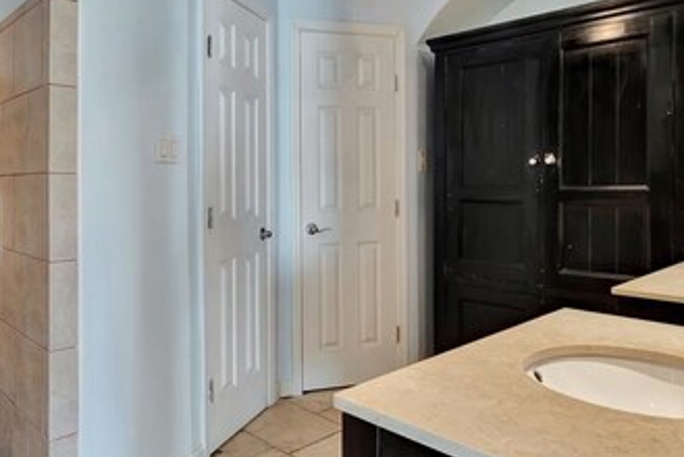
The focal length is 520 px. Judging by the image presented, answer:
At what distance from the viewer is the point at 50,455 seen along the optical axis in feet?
5.12

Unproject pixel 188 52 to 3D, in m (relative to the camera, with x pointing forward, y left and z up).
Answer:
(1.91, 0.61, 0.69)

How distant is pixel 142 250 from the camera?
70.6 inches

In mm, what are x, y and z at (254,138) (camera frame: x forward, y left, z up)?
(2484, 443, 442)

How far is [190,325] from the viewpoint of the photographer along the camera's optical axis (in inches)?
78.8

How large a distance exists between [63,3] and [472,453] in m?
1.64

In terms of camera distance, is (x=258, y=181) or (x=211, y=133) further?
(x=258, y=181)

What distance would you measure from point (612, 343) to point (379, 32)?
7.31ft

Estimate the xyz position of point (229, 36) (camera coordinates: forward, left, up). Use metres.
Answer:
(2.21, 0.51, 0.86)

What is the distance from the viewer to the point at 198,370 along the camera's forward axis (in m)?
2.06

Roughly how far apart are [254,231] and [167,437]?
3.28 ft

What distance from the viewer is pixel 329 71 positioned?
286 centimetres

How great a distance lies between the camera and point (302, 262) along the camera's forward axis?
2845 mm

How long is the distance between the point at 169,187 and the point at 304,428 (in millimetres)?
1336

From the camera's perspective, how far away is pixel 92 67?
1.59 metres

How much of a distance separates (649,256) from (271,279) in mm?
1600

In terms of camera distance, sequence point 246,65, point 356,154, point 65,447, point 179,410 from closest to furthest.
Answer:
point 65,447, point 179,410, point 246,65, point 356,154

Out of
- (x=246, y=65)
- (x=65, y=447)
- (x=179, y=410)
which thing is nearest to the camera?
(x=65, y=447)

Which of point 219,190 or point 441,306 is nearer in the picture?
point 219,190

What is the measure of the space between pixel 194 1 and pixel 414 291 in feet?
6.80

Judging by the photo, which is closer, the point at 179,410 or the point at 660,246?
the point at 179,410

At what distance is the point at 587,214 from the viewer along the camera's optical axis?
2.64m

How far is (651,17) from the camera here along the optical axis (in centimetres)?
242
